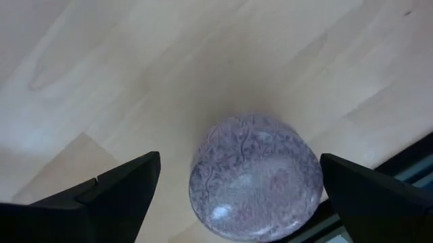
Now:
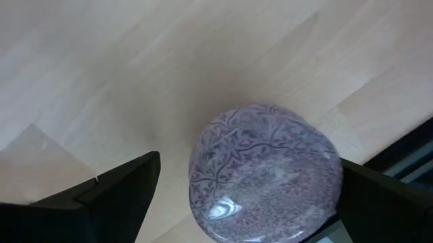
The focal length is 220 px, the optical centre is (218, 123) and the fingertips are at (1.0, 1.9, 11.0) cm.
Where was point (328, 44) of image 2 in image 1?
[336, 60]
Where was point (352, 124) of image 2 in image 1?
[361, 132]
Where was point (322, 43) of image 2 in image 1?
[331, 59]
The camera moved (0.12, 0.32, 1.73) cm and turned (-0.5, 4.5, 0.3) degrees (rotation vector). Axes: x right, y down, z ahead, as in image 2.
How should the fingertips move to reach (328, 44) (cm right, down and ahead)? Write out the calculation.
In image 1: (336, 60)
Lens distortion: small
Without the rotation = (336, 60) rotated by (0.5, -4.5, -0.3) degrees = (315, 60)
Parallax in y = 60 - 44 = 16 px
Pixels from centre = 60 - 123 = -63 px
Depth = (focal length · move down - pixels from centre · move ahead) / parallax = (220 · 0.32 - (-63) · 1.73) / 16 = (70.4 - (-108.99)) / 16 = 179.39 / 16 = 11.2 cm
Right of the camera = (x - centre x) · depth / focal length = (328 - 218) · 11.2 / 220 = 5.6 cm
Down from the camera = (y - centre y) · depth / focal length = (44 - 123) · 11.2 / 220 = -4.0 cm
From the fingertips = (right, down, depth) - fingertips = (5.6, -4.0, 11.2) - (1.0, 1.9, 11.0) = (4.6, -5.9, 0.2) cm
Is that point where the fingertips would close? no
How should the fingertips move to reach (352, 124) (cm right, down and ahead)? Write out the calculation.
In image 1: (361, 132)
Lens distortion: small
Without the rotation = (361, 132) rotated by (0.5, -4.5, -0.3) degrees = (338, 129)
Parallax in x = 338 - 352 = -14 px
Pixels from centre = 338 - 218 = 120 px
Depth = (focal length · move right - pixels from centre · move ahead) / parallax = (220 · 0.12 - 120 · 1.73) / (-14) = (26.4 - 207.6) / (-14) = -181.2 / (-14) = 12.9 cm
Right of the camera = (x - centre x) · depth / focal length = (352 - 218) · 12.9 / 220 = 7.9 cm
Down from the camera = (y - centre y) · depth / focal length = (124 - 123) · 12.9 / 220 = 0.1 cm
From the fingertips = (right, down, depth) - fingertips = (7.9, 0.1, 12.9) - (1.0, 1.9, 11.0) = (6.9, -1.8, 1.9) cm
Is that point where the fingertips would close? no
